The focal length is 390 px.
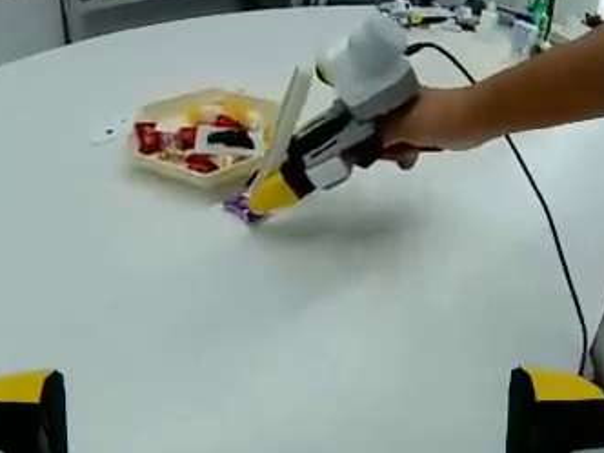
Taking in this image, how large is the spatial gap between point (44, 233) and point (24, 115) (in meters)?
0.342

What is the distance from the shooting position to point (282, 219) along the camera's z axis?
0.386 metres

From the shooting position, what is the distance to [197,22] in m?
0.976

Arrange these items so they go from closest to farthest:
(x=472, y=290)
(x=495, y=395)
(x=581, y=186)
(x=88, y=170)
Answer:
(x=495, y=395), (x=472, y=290), (x=88, y=170), (x=581, y=186)

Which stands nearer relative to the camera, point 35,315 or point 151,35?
point 35,315

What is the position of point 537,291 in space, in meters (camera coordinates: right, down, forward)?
(0.243, 0.070, 0.340)

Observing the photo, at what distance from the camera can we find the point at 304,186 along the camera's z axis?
0.331m

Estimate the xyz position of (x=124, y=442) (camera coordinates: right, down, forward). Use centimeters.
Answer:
(-11.6, 14.7, 20.8)

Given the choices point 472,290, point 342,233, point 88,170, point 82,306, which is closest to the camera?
point 82,306

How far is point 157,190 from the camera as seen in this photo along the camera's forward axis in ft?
1.320

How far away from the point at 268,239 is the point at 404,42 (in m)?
0.214

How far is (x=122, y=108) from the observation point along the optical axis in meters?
0.542

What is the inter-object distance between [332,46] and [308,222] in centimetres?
17.4

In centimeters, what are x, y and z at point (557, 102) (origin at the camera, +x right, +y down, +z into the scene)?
(20.8, -9.6, 24.8)

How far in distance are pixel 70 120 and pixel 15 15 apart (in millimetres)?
2203

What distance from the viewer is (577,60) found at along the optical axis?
0.224m

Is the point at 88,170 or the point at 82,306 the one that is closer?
the point at 82,306

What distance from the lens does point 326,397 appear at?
0.254 m

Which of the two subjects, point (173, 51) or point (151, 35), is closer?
point (173, 51)

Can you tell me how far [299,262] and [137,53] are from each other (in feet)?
2.252

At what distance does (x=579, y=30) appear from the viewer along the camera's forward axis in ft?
8.161

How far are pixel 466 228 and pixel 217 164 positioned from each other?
0.289m

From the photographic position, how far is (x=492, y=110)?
28.2cm
